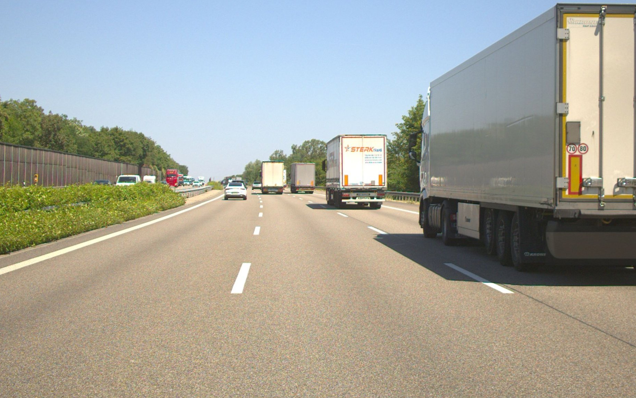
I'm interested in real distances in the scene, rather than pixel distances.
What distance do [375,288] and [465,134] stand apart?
9901 mm

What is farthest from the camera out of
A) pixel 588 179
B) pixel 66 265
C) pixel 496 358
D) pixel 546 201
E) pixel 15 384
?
pixel 66 265

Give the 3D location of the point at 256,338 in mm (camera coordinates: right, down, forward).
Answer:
(-609, 1361, 11640)

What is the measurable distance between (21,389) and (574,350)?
199 inches

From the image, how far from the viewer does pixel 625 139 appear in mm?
15666

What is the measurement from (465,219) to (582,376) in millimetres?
16929

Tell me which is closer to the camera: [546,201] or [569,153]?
[569,153]

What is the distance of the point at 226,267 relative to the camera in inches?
815

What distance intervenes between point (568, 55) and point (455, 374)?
325 inches

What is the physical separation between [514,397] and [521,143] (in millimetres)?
11599

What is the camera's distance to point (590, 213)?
15.7m

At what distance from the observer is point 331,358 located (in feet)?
33.7

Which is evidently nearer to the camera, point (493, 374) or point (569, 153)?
point (493, 374)

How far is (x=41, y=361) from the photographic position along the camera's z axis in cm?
1017

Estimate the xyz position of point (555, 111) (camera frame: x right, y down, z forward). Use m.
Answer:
(3.48, -1.27, 17.28)

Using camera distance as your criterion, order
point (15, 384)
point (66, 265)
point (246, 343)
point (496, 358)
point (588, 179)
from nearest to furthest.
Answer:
point (15, 384)
point (496, 358)
point (246, 343)
point (588, 179)
point (66, 265)

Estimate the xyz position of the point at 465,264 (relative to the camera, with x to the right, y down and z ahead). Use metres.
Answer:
(2.74, 1.20, 21.97)

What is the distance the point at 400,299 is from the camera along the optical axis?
1542 cm

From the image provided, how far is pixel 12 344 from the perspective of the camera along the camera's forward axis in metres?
11.1

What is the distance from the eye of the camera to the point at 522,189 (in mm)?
19720

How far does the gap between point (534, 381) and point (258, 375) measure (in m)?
2.15

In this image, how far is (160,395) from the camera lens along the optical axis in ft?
27.8

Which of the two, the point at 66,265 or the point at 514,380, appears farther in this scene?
the point at 66,265
